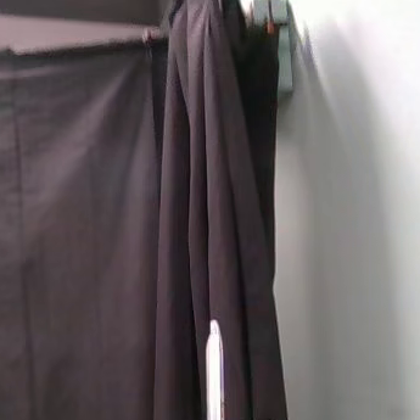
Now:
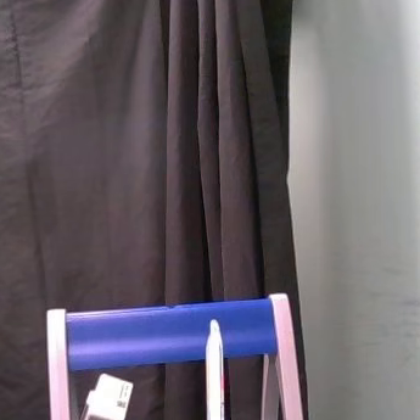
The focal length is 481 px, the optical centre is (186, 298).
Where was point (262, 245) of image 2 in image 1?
[250, 355]
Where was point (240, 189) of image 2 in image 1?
[228, 301]
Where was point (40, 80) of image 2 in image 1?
[39, 187]
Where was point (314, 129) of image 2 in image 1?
[298, 235]
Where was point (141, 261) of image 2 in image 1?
[131, 361]
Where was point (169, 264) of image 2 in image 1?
[158, 367]
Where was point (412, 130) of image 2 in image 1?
[389, 249]
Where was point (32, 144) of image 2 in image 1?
[28, 245]
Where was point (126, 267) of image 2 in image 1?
[115, 366]
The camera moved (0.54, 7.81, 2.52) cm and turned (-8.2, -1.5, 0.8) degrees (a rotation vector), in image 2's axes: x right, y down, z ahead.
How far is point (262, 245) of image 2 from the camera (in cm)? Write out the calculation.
Same point in image 1: (250, 355)
Lens distortion: small
With the camera's turn undone = (250, 355) rotated by (8.2, 1.5, -0.8) degrees = (263, 285)
Parallax in y = 285 − 245 = 40 px
Pixels from centre = 285 − 298 = -13 px
Depth = (focal length × move down − pixels from centre × move ahead) / parallax = (481 × 7.81 − (-13) × 2.52) / 40 = (3756.61 − (-32.76)) / 40 = 3789.37 / 40 = 94.7 cm
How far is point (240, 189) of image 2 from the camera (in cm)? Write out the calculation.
Same point in image 1: (228, 301)
Lens distortion: small
With the camera's turn undone = (228, 301) rotated by (8.2, 1.5, -0.8) degrees = (241, 231)
Parallax in y = 231 − 189 = 42 px
Pixels from centre = 231 − 298 = -67 px
Depth = (focal length × move down − pixels from centre × move ahead) / parallax = (481 × 7.81 − (-67) × 2.52) / 42 = (3756.61 − (-168.84)) / 42 = 3925.45 / 42 = 93.5 cm
